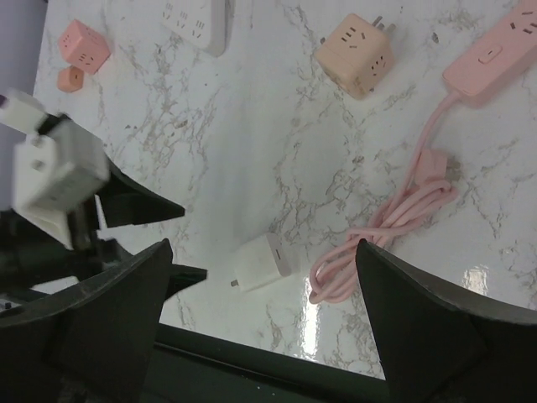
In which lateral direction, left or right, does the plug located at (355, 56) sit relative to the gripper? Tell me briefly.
right
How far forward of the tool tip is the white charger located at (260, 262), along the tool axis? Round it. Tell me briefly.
About 11 centimeters along the axis.
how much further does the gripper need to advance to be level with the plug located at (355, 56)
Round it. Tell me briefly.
Still 24 centimeters.
